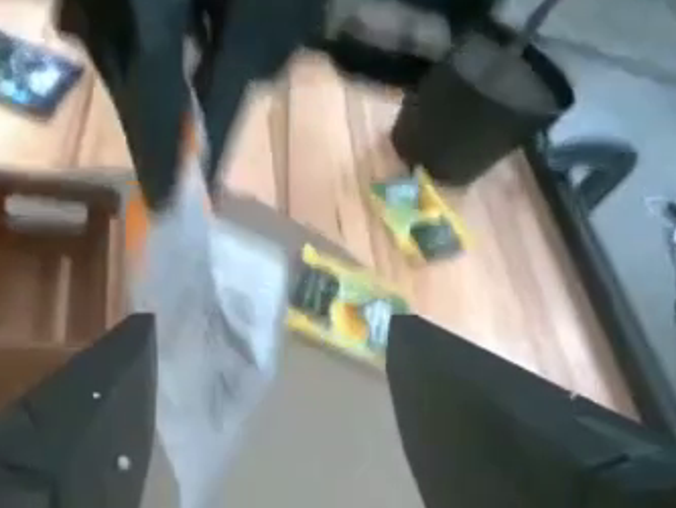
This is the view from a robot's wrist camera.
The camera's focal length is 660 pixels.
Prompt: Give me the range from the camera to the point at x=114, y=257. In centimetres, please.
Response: 31.2 cm.

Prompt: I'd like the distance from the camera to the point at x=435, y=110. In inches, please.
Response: 19.9 in.

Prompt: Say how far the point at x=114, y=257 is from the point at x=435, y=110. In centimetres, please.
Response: 28.6 cm.

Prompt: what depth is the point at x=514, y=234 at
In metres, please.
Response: 0.554 m.

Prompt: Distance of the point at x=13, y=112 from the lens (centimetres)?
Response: 40.1 cm.

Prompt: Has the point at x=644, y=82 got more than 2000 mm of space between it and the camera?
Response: Yes.

